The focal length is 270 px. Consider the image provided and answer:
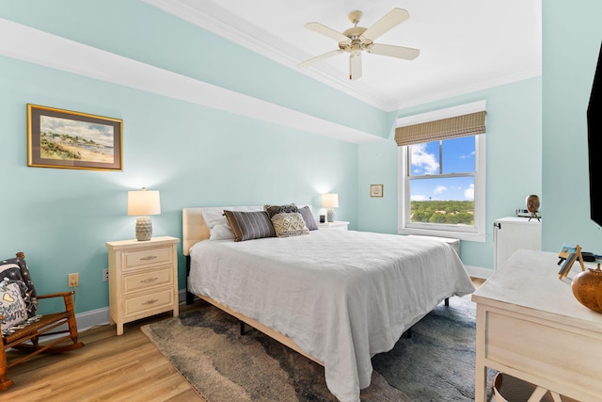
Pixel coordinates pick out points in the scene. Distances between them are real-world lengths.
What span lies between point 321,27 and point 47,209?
270 centimetres

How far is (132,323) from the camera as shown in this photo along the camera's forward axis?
2.59 meters

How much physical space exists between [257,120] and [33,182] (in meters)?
2.44

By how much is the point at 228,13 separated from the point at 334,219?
331 centimetres

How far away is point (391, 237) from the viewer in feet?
9.91

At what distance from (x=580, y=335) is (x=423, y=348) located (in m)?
1.54

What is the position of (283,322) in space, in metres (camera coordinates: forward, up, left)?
(1.81, -0.80, 0.11)

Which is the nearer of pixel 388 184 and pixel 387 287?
pixel 387 287

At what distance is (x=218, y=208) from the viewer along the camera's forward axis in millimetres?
3293

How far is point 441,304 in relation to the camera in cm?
296

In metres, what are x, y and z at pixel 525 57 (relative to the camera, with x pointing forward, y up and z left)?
(3.24, 1.68, -2.64)

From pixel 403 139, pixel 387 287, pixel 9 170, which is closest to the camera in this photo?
pixel 387 287

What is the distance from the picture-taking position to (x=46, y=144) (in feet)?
7.61

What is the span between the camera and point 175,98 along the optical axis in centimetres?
306

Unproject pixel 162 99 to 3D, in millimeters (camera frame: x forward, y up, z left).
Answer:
(2959, 1093, 1493)

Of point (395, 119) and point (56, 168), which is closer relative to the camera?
point (56, 168)

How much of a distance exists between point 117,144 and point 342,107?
9.51ft

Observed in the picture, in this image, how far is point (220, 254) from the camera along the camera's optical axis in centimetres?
252

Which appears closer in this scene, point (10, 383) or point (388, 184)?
point (10, 383)

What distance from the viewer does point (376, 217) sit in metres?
5.16

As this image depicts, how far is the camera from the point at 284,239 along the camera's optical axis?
2945 mm

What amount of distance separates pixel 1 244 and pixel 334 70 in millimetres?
3759

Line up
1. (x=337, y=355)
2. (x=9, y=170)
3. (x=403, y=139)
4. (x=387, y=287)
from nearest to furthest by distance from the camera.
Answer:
(x=337, y=355)
(x=387, y=287)
(x=9, y=170)
(x=403, y=139)
